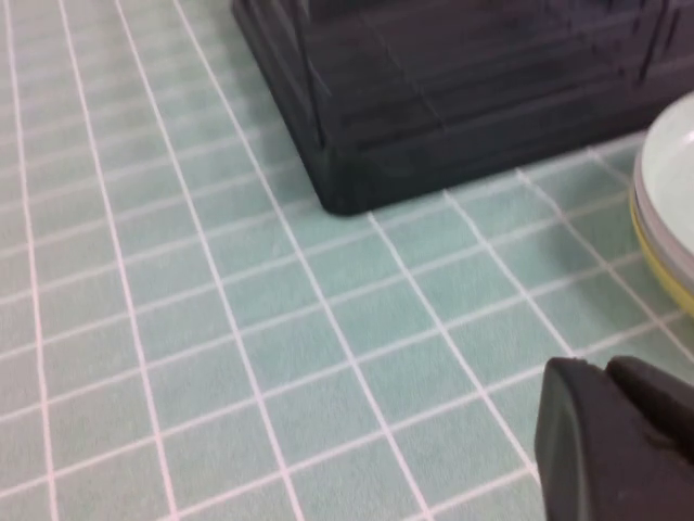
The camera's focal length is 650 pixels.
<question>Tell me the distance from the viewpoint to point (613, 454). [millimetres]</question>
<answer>Maybe 82 millimetres.</answer>
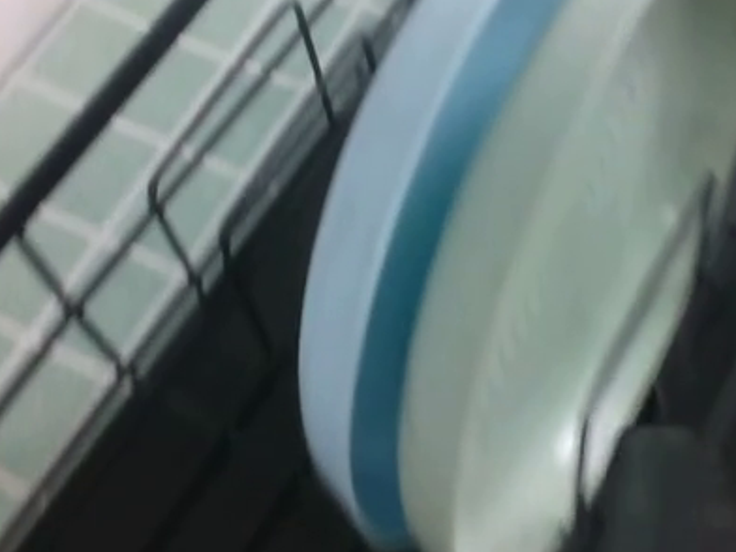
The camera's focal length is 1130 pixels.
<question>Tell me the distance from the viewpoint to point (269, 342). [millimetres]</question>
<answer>Maybe 416 millimetres.</answer>
